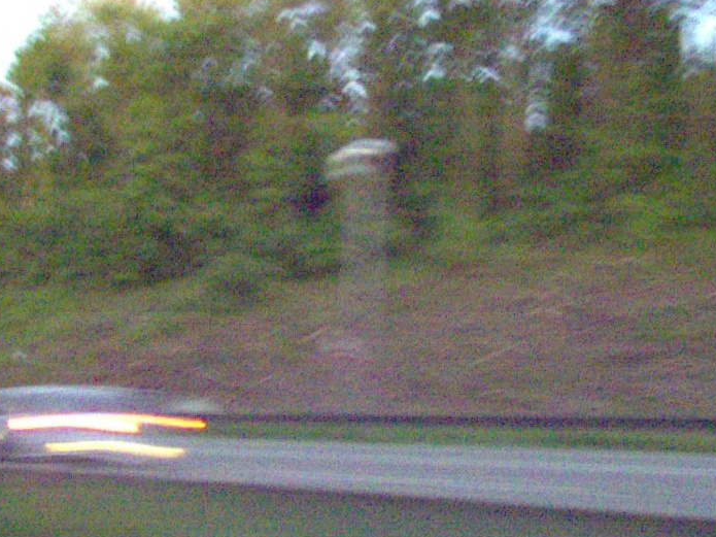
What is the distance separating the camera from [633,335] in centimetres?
3914

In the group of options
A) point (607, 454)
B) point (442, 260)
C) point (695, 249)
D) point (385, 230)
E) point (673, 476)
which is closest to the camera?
point (673, 476)

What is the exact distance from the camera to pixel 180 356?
53.2 meters

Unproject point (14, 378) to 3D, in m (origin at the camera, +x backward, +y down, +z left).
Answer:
(-57.55, 6.10, 19.65)

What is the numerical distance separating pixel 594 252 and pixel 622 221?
1.84 meters

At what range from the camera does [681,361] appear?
1400 inches

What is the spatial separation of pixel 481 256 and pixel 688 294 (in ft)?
47.6

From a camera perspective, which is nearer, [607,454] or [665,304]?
[607,454]

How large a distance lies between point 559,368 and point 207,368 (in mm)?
19046

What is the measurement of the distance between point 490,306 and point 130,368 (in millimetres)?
18916

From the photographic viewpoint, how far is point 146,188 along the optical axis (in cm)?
7007

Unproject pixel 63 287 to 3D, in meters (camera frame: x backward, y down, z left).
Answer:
(-76.90, 1.35, 22.36)

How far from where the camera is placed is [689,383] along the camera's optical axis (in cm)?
3354

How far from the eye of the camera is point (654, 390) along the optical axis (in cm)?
3367

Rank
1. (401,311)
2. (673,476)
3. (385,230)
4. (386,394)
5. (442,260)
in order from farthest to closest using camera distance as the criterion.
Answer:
(385,230) > (442,260) > (401,311) > (386,394) > (673,476)

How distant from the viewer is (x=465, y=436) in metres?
25.2

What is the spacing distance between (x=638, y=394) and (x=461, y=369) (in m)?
8.07

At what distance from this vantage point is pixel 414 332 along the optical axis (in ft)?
151

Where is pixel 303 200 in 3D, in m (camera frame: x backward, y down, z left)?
(-73.75, -4.60, 3.99)

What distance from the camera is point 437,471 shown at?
16882 mm

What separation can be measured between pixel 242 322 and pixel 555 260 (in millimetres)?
17176

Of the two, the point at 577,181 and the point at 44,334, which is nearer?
the point at 577,181

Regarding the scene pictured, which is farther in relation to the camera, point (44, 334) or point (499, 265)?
point (44, 334)
